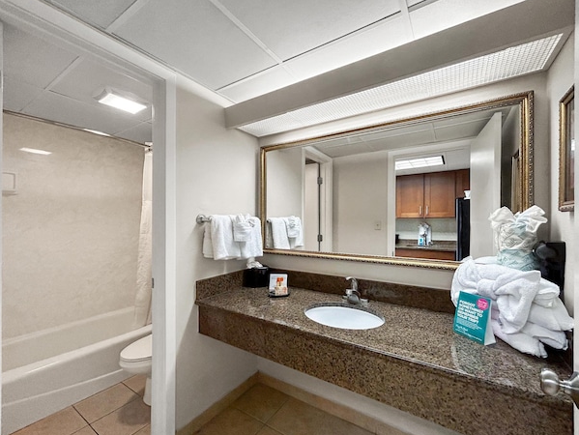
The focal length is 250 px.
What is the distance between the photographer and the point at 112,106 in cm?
179

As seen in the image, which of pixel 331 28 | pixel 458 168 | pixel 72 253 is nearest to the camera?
pixel 331 28

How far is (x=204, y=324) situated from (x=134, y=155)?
212 cm

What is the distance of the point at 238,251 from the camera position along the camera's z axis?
1630 millimetres

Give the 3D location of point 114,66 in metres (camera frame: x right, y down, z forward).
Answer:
(-0.86, -0.74, 1.24)

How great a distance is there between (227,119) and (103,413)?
2144 millimetres

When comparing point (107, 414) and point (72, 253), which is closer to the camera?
point (107, 414)

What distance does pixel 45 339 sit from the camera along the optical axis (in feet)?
6.92

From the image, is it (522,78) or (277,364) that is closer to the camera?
(522,78)

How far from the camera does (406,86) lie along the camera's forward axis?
1.24 metres

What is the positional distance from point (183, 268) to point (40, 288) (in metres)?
1.66

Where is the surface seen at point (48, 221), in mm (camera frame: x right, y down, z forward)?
(-2088, 42, 2171)

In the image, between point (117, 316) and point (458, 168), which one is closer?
point (458, 168)

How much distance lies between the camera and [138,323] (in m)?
2.28

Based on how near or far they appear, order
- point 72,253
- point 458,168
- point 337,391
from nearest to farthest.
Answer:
point 458,168
point 337,391
point 72,253

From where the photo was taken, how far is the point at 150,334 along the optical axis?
211 cm

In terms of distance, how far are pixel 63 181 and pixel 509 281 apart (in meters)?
3.18

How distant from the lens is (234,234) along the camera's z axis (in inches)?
63.8

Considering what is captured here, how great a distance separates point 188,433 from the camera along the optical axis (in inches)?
56.5

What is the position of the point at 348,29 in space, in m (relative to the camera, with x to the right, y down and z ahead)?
(0.26, -0.81, 1.09)

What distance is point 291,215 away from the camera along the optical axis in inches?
74.3

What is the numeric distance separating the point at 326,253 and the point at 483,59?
1.25 m

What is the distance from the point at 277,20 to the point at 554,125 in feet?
3.98
